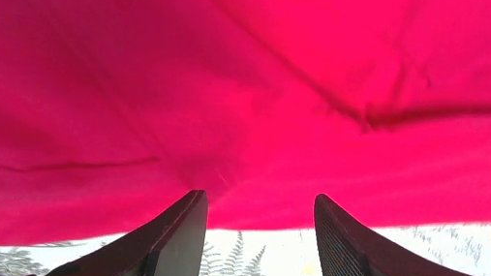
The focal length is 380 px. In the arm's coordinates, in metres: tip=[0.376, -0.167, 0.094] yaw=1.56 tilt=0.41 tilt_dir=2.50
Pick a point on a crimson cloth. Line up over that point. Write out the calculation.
Crimson cloth: at (381, 64)
Where the gripper would land: (228, 122)
Error right in the image ≈ 0.086 m
Error up in the image ≈ 0.026 m
Image right, in the arm's axes = (cos(yaw), sin(yaw)) = (cos(1.56), sin(1.56)) = (0.011, 1.000)
Image up, in the arm's axes = (-sin(yaw), cos(yaw)) = (-1.000, 0.011)
Move = error right × image right + error up × image up = 0.086 × (0.011, 1.000) + 0.026 × (-1.000, 0.011) = (-0.025, 0.086) m
New position = tip + move = (0.376, -0.167) + (-0.025, 0.086) = (0.351, -0.081) m
Length of the move = √((-0.025)² + 0.086²) = 0.090 m
Lined up before the move (within 0.02 m)? 0.090 ≥ 0.02, so no
